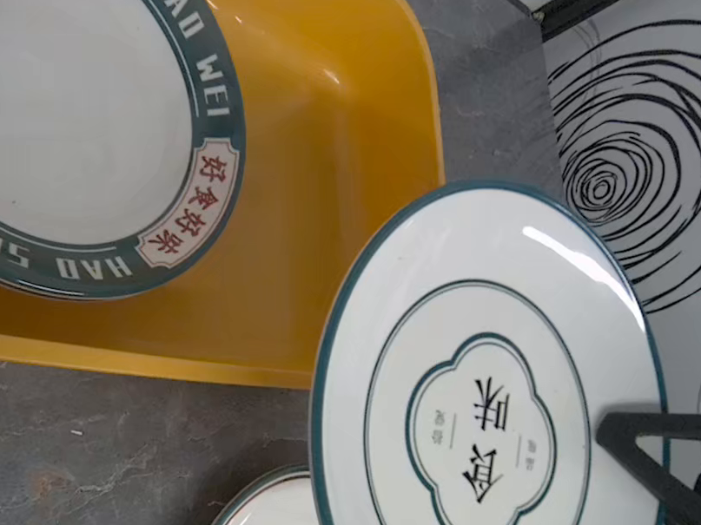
<question>which is nearer, the point at [618, 334] or the point at [671, 132]</question>
<answer>the point at [618, 334]</answer>
<question>Estimate depth: the point at [292, 33].</question>
<answer>approximately 0.419 m</answer>
<question>Estimate depth: the point at [580, 483].</question>
<answer>approximately 0.287 m</answer>
<question>Compared with the point at [505, 458], is the point at [675, 309] closer to the camera?</question>
<answer>no</answer>
<question>Camera distance of the point at [558, 26]?</question>
<answer>approximately 0.838 m</answer>
<question>Work out how far the point at [675, 309] is from the point at [618, 334].</question>
<answer>approximately 0.484 m</answer>
<question>So how far is the point at [558, 26] from the point at [505, 458]?</question>
<answer>approximately 0.691 m</answer>
